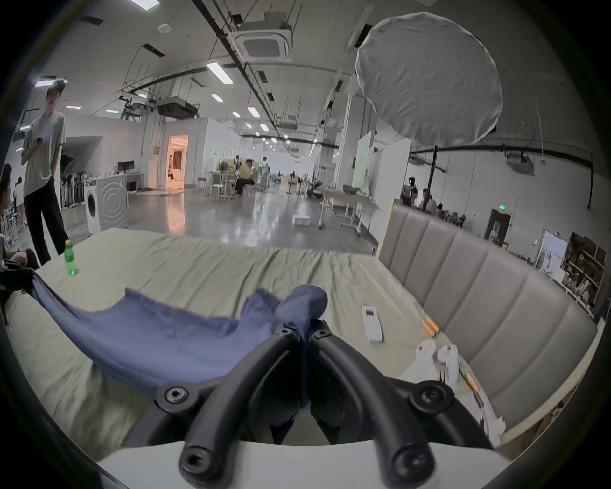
Operator: Estimate depth: the surface at <453, 232>. Measure in meters. Leave out the unit.
Robot: 0.51
Operator: How far away does the surface at <377, 183> sit from the point where this was shot in meters? Leave out the unit.
Robot: 3.23
Operator: Can you measure the surface at <179, 165> to the surface at <377, 183> in meters? Leave out the unit.
Robot: 7.44
Operator: Where along the depth axis is the surface at <179, 165>, counting from the camera in meters? Leave out the unit.
Robot: 5.81
Operator: is the camera less than 0.3 m away from the surface at <333, 331>
Robot: No
Operator: Find the depth of the surface at <342, 166>. Measure in meters. Leave out the unit.
Robot: 5.37
Operator: How far back from the lens is the surface at <218, 149> in meters? Leave out the unit.
Robot: 6.22
Operator: How far away does the surface at <213, 353> sit from the point where this was shot in meters? Leave out the unit.
Robot: 0.32
